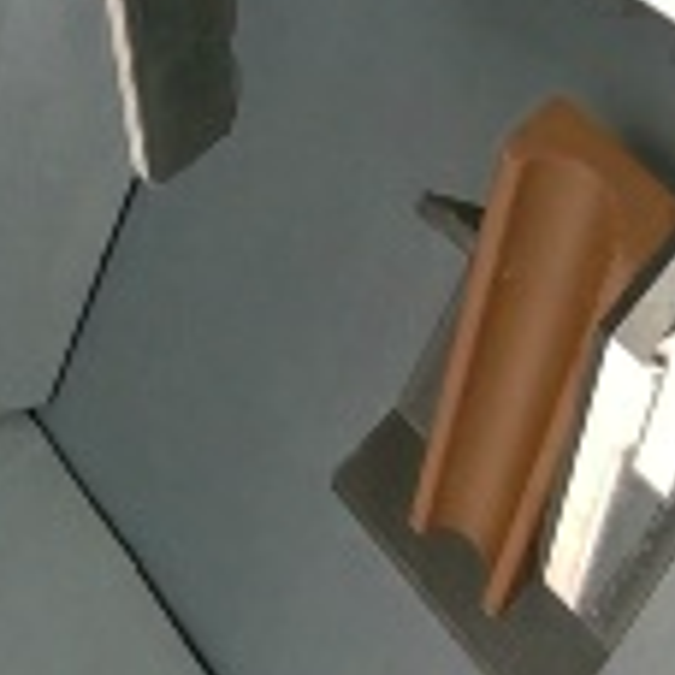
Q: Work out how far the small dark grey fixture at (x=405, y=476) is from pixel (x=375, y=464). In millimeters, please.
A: 13
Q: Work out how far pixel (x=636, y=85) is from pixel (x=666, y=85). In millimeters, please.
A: 11
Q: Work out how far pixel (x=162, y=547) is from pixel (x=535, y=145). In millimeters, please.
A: 294
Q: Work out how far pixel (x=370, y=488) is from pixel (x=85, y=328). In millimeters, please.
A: 204
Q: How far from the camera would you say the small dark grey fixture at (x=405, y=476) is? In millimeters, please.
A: 392
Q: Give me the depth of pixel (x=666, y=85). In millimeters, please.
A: 359
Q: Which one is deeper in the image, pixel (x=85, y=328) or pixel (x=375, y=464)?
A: pixel (x=85, y=328)
